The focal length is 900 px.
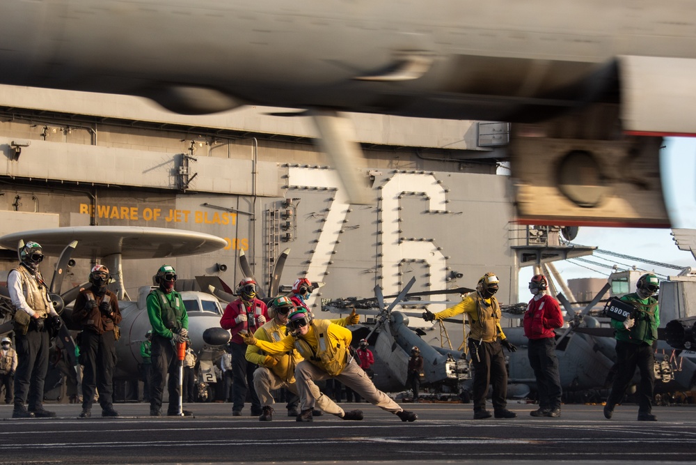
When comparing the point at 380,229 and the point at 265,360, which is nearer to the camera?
the point at 265,360

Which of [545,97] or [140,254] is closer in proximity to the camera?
[545,97]

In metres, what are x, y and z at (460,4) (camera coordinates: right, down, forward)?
(0.66, -1.34, 5.32)

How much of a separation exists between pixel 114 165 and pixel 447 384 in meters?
15.3

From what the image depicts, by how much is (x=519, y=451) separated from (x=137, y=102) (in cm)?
2774

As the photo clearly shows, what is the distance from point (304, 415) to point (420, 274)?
22.8m

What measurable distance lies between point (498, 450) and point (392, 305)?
15419 mm

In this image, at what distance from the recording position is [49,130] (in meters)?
32.3

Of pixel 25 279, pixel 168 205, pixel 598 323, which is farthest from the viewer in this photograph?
pixel 168 205

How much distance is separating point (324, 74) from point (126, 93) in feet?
3.81

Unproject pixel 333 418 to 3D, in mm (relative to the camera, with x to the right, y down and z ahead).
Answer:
(-202, 2505, 12156)

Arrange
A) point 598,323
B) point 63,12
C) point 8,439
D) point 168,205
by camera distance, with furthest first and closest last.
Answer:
point 168,205
point 598,323
point 8,439
point 63,12

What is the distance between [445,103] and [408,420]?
6.36 m

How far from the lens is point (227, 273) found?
32438mm

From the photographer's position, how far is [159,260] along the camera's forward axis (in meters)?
32.7

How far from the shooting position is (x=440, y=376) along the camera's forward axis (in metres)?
21.5

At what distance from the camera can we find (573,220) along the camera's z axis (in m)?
5.82

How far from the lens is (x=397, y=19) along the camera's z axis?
520 centimetres

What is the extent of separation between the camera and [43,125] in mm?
32250

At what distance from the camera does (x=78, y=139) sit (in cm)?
3275

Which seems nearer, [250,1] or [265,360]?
[250,1]

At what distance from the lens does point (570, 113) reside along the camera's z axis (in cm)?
597

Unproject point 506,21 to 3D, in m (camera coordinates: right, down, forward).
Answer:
(0.95, -1.27, 5.43)
